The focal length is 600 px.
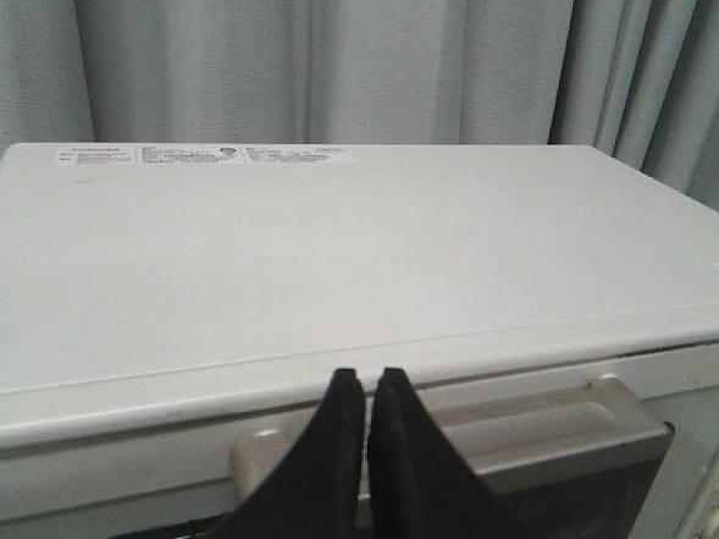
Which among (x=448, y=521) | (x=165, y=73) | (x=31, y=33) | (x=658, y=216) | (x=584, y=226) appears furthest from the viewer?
(x=165, y=73)

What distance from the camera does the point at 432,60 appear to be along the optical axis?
44.0cm

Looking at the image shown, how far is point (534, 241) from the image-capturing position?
10.43 inches

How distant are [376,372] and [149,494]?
0.069 m

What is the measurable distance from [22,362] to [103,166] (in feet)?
0.475

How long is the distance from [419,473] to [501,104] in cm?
47.5

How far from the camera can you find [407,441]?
8.6 cm

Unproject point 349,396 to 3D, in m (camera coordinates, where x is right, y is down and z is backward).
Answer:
(-0.002, 0.021, -0.099)

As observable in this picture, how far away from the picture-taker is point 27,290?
0.190m

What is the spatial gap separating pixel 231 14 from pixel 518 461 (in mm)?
337

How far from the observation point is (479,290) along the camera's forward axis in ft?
0.725

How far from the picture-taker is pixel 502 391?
7.63 inches

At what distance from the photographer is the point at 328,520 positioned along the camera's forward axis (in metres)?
0.068

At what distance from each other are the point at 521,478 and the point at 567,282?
8.6 centimetres

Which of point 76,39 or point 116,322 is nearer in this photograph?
point 116,322

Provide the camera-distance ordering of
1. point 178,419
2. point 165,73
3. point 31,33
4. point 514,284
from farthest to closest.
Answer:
point 165,73, point 31,33, point 514,284, point 178,419

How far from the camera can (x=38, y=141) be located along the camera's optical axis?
380 millimetres

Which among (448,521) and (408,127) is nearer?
(448,521)

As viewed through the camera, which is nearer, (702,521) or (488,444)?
(488,444)

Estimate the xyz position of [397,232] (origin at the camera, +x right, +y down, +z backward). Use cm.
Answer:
(1.6, -1.6, -25.7)

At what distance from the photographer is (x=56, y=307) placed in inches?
7.24

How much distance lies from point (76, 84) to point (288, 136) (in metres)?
0.146

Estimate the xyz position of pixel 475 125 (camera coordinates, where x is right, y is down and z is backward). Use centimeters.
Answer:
(10.0, -12.4, -51.1)
